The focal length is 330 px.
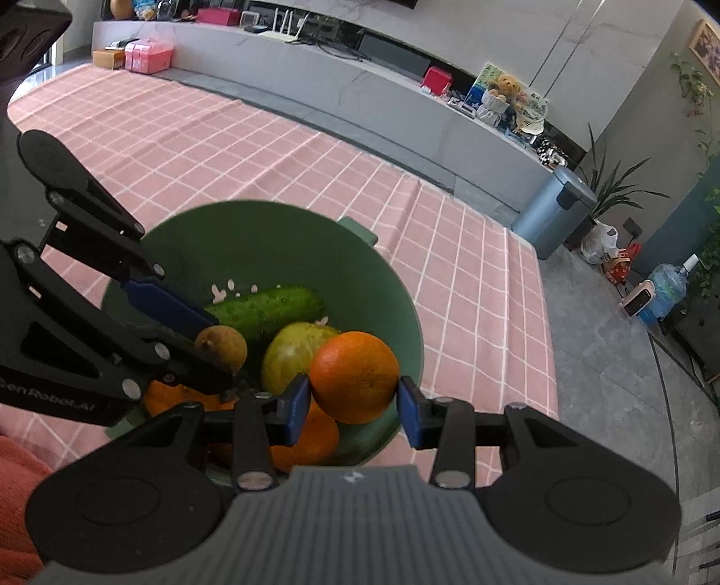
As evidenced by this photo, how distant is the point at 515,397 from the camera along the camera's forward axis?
0.304 m

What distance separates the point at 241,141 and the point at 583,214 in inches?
52.41

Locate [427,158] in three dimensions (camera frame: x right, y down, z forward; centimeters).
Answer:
(35.1, -71.2, 153.0)

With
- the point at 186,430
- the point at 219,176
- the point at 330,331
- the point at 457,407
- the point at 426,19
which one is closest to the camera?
the point at 186,430

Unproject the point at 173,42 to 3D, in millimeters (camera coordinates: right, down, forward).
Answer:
(-1077, -1536, 1319)

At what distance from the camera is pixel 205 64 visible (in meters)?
1.409

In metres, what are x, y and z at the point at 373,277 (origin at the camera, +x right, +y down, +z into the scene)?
(0.012, -0.018, 0.240)

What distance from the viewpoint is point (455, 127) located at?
1.374m

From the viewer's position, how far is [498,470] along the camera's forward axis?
25.0 centimetres

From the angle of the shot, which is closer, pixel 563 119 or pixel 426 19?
pixel 426 19

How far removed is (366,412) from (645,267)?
8.131ft

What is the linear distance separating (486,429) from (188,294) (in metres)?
0.223

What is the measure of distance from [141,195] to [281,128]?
0.843ft

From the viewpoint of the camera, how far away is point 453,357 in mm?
310

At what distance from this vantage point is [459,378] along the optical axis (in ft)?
0.972

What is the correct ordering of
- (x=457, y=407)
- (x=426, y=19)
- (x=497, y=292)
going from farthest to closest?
(x=426, y=19), (x=497, y=292), (x=457, y=407)

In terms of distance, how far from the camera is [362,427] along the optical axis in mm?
202

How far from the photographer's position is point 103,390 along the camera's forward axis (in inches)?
2.77

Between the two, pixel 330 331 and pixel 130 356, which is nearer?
pixel 130 356

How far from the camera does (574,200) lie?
1102mm

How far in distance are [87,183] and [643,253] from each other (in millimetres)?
2513

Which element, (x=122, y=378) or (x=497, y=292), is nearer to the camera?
(x=122, y=378)

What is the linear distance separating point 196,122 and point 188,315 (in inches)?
16.04
